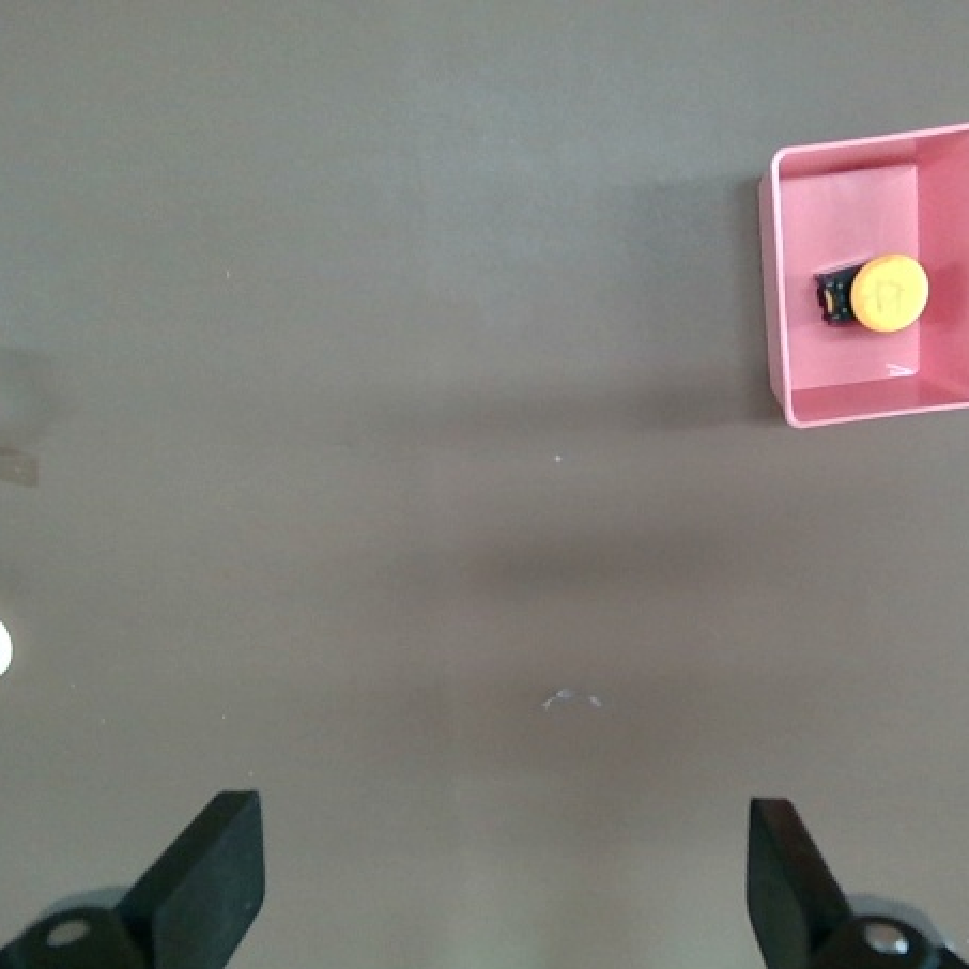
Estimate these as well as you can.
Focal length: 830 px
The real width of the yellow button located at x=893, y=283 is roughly 3.8 centimeters.
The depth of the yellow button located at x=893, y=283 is 42.0 centimeters.
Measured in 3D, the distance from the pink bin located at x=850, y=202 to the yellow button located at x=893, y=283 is 9.0 centimeters.
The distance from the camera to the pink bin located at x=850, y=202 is 48.2 centimeters.
